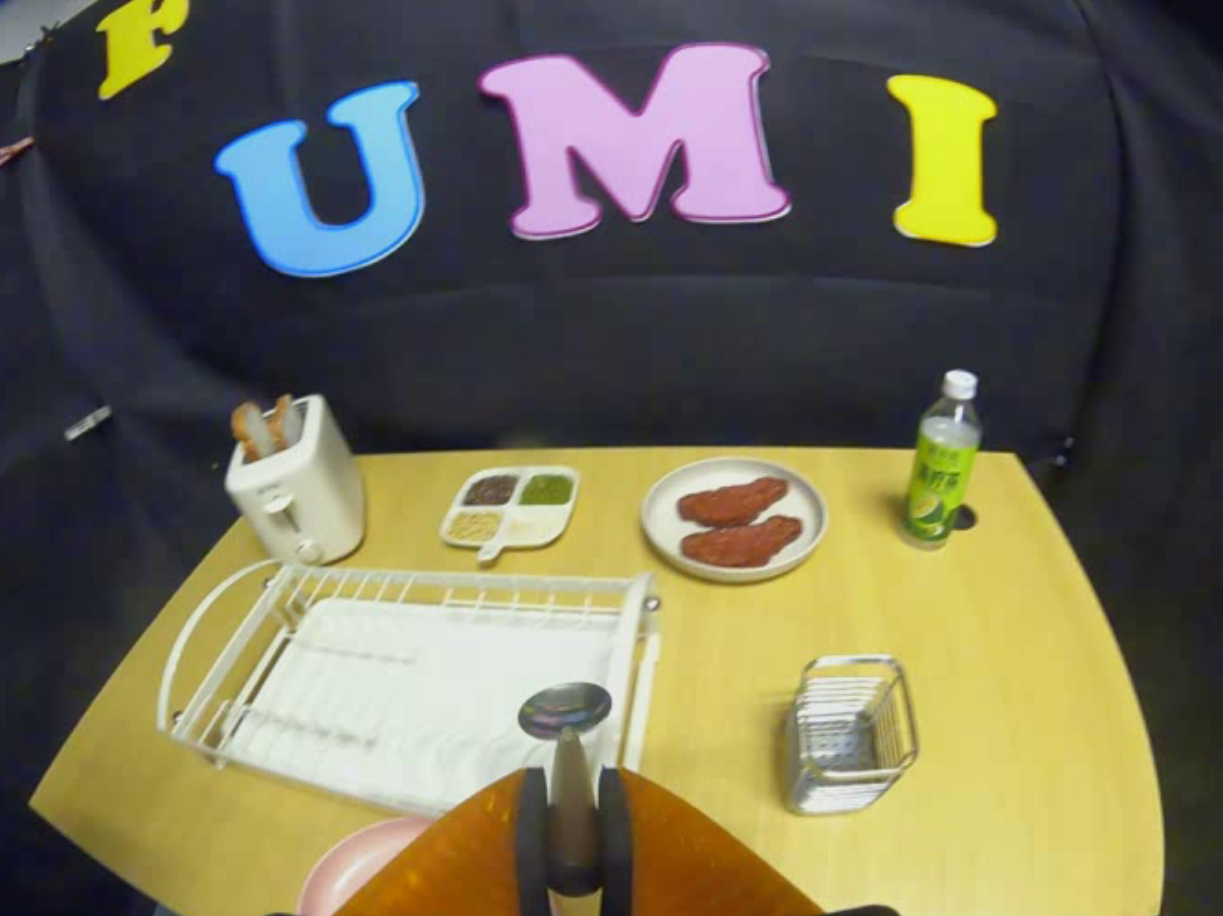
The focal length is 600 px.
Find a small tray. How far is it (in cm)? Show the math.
Position in the image: (511, 509)
Edges: (447, 514), (570, 514)
Apparent size = 570 − 447 = 123 px
True size ≈ 15.4 cm
Depth = focal length × true size / apparent size = 600 × 15.4 / 123 = 75.1 cm
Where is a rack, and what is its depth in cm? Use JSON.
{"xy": [408, 680], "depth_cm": 51.9}
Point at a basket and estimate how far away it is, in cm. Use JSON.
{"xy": [849, 735], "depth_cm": 39.4}
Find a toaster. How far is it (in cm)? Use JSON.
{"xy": [298, 487], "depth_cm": 60.7}
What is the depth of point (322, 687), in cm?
52.3
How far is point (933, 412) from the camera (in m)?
0.50
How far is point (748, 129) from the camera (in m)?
0.55
